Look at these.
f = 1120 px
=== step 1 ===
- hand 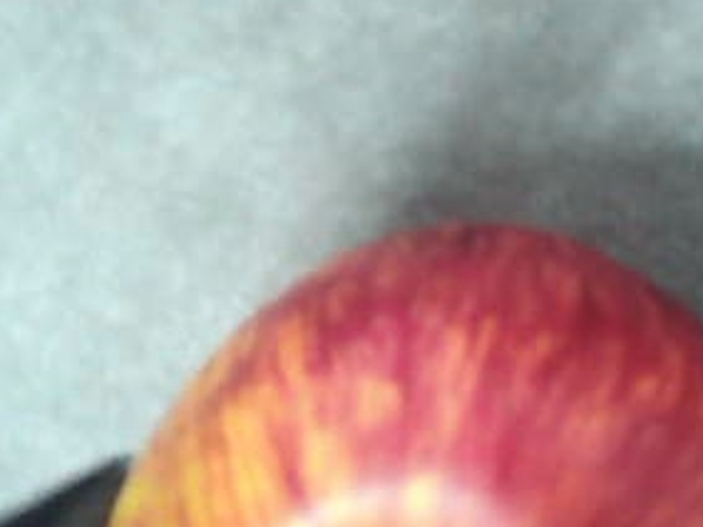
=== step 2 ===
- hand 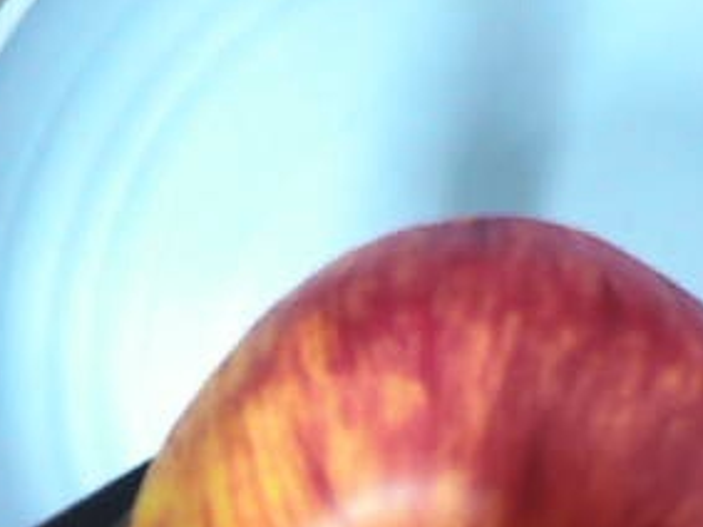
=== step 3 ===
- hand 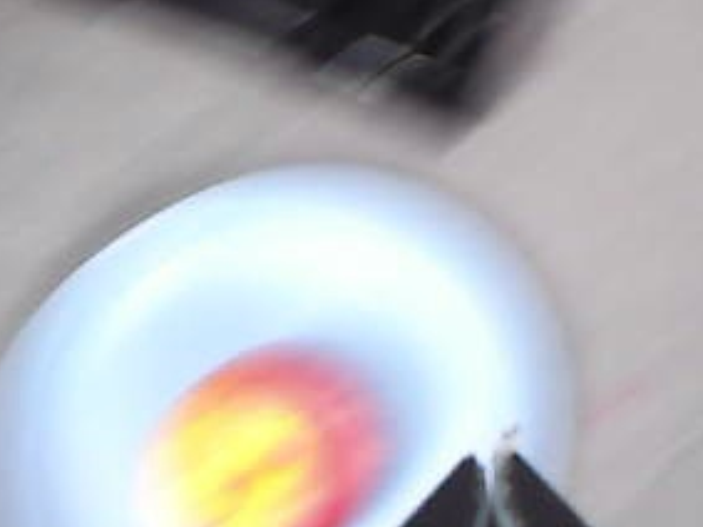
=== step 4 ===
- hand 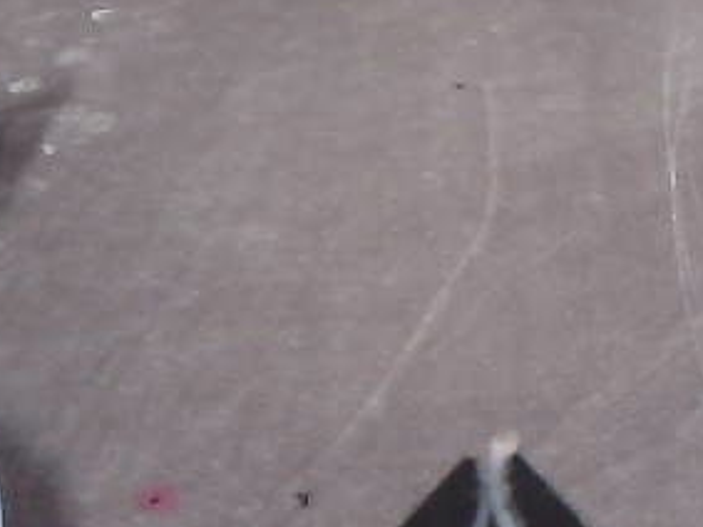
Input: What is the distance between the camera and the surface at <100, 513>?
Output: The surface at <100, 513> sits about 29.2 centimeters away.
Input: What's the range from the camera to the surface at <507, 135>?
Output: The depth is 44.8 centimeters.
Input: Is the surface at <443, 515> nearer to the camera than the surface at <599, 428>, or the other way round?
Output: The closer one is the surface at <443, 515>.
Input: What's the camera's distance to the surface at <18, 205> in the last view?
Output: About 41.9 centimeters from the camera.
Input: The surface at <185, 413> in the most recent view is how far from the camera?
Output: Around 32.1 centimeters.
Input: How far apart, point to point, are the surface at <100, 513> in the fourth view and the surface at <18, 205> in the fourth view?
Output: Roughly 16.2 centimeters.
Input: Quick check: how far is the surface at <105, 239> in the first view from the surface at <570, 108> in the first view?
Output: Looks like 6.7 centimeters.
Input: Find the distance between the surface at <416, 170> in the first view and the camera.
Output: It's roughly 15.0 centimeters from the lens.
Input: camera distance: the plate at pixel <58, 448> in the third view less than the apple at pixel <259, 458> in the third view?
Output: No
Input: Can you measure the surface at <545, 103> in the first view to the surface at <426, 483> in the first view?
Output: About 7.0 centimeters apart.
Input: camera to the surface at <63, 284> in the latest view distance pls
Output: 37.7 centimeters, roughly.
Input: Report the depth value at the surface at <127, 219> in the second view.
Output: It's 19.6 centimeters away.
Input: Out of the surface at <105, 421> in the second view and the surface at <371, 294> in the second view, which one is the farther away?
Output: Probably the surface at <105, 421> in the second view.
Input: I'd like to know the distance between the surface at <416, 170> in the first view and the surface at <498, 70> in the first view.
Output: Looks like 1.7 centimeters.
